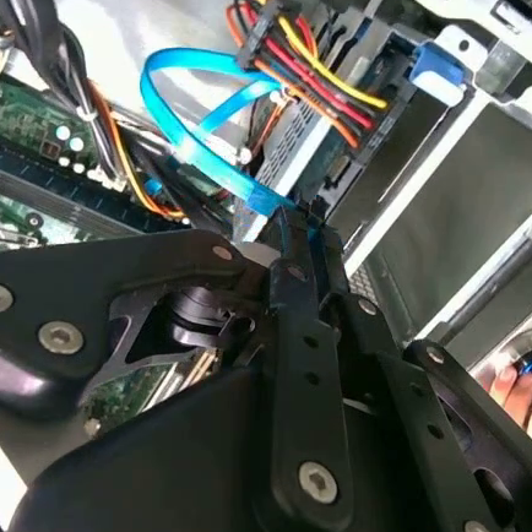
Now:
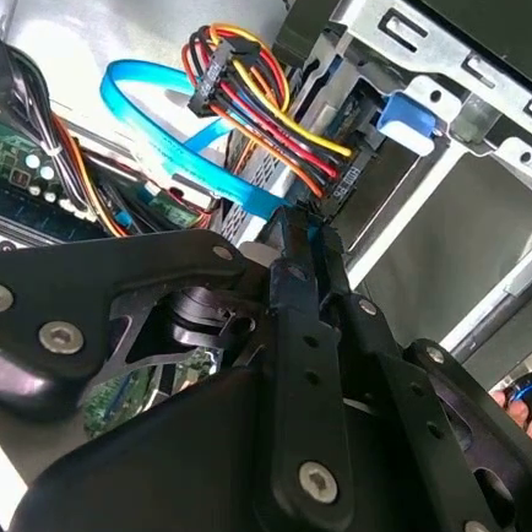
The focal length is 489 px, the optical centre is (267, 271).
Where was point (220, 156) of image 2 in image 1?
[240, 130]
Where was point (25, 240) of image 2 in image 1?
[52, 212]
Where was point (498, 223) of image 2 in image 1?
[514, 181]
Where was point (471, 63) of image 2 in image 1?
[499, 10]
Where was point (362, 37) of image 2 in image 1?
out of view
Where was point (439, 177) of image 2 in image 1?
[462, 129]
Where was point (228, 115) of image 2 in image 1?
[271, 69]
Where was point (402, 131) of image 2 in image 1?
[433, 81]
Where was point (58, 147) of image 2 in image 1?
[94, 113]
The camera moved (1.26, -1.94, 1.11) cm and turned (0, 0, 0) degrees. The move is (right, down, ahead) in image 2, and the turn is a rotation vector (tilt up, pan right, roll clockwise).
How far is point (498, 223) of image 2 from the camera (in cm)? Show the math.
In image 1: (514, 181)
Lens distortion: small
With the camera's turn undone = (514, 181) rotated by (0, 0, 0) degrees = (514, 181)
Disparity in y = 181 - 223 = -42 px
Pixels from centre = 181 - 271 = -90 px
Depth = (focal length × move down - pixels from centre × move ahead) / disparity = (489 × (-1.94) - (-90) × 1.11) / (-42) = (-948.66 - (-99.9)) / (-42) = -848.76 / (-42) = 20.2 cm
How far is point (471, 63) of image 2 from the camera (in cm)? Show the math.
In image 1: (499, 10)
Lens distortion: small
With the camera's turn undone = (499, 10) rotated by (0, 0, 0) degrees = (499, 10)
Disparity in y = 10 - 63 = -53 px
Pixels from centre = 10 - 271 = -261 px
Depth = (focal length × move down - pixels from centre × move ahead) / disparity = (489 × (-1.94) - (-261) × 1.11) / (-53) = (-948.66 - (-289.71)) / (-53) = -658.95 / (-53) = 12.4 cm
